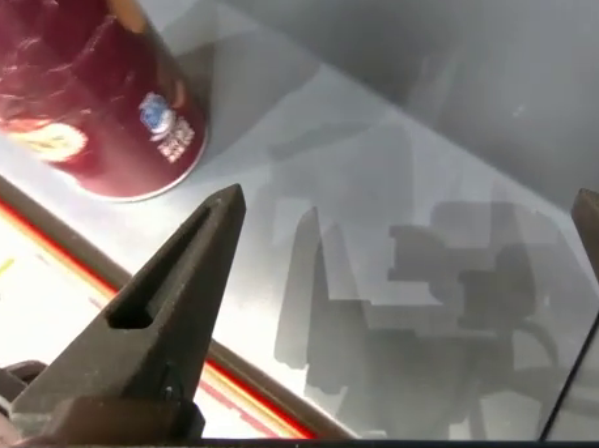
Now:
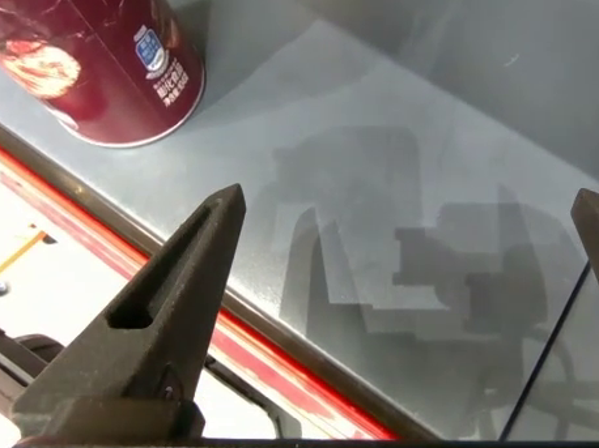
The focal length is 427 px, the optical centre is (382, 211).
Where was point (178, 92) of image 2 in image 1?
[183, 148]
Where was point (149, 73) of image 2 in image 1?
[155, 136]
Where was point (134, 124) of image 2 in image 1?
[138, 180]
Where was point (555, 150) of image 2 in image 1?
[562, 204]
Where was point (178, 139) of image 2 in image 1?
[182, 191]
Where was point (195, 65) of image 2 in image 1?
[200, 119]
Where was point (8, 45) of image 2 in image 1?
[14, 122]
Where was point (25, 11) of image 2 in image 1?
[34, 95]
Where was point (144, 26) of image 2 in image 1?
[151, 93]
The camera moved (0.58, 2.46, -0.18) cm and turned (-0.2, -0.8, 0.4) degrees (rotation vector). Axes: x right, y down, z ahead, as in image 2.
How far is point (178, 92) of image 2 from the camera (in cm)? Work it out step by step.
In image 1: (183, 148)
Lens distortion: small
Without the rotation = (183, 148) rotated by (0.2, 0.8, -0.4) degrees = (190, 148)
Parallax in y = 148 - 92 = 56 px
Pixels from centre = 148 - 211 = -63 px
Depth = (focal length * move down - pixels from centre * move ahead) / parallax = (427 * 2.46 - (-63) * (-0.18)) / 56 = (1050.42 - 11.34) / 56 = 1039.08 / 56 = 18.6 cm
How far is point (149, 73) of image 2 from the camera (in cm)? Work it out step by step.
In image 1: (155, 136)
Lens distortion: small
Without the rotation = (155, 136) rotated by (0.2, 0.8, -0.4) degrees = (162, 137)
Parallax in y = 137 - 73 = 64 px
Pixels from centre = 137 - 211 = -74 px
Depth = (focal length * move down - pixels from centre * move ahead) / parallax = (427 * 2.46 - (-74) * (-0.18)) / 64 = (1050.42 - 13.32) / 64 = 1037.1 / 64 = 16.2 cm
